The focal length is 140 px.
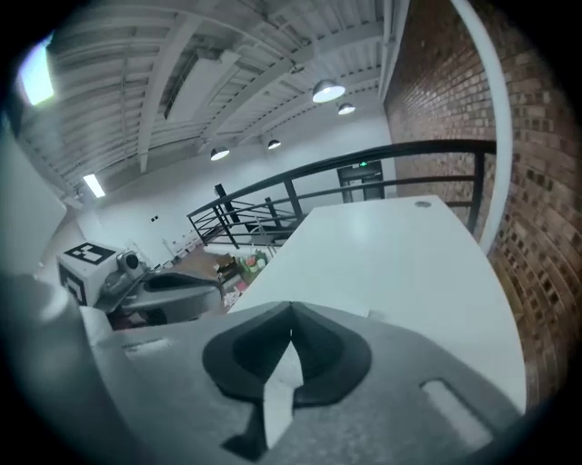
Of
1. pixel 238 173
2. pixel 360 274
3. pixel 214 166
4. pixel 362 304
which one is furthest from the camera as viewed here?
pixel 238 173

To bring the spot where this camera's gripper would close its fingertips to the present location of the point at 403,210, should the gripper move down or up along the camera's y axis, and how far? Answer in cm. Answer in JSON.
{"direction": "up", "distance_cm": 14.2}

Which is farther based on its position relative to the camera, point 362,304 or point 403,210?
point 403,210

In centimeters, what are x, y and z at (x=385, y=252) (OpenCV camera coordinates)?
(23.7, 4.6, 31.1)

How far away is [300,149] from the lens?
5611 mm

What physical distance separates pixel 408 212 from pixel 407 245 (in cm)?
19.9

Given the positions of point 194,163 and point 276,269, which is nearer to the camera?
point 276,269

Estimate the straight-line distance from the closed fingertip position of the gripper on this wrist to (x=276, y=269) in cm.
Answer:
30.4

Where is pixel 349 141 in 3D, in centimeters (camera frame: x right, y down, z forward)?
(226.4, -365.5, 457.4)

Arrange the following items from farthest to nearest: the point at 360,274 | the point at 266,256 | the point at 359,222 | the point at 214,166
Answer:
the point at 214,166
the point at 266,256
the point at 359,222
the point at 360,274

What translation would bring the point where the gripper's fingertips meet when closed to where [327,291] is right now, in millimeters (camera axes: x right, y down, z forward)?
(84, 72, 172)

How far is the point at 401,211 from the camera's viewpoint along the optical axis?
42.8cm

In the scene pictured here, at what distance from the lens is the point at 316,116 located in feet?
14.857

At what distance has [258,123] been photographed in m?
4.098

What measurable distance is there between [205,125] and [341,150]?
485.9 cm

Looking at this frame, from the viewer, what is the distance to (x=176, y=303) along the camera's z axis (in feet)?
0.313

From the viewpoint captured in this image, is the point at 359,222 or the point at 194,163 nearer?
the point at 359,222

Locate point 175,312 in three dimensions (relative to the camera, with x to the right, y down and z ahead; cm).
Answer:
(-10.8, 7.3, 9.3)

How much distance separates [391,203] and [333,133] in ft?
19.173

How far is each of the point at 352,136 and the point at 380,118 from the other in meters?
1.298

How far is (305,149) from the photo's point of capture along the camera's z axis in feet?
18.169

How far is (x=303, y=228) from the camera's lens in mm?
577

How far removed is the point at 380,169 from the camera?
5.038 meters

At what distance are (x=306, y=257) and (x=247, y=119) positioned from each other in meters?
5.293

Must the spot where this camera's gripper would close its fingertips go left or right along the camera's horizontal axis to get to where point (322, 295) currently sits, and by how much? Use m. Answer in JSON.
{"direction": "right", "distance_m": 0.072}

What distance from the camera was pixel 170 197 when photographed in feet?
10.541
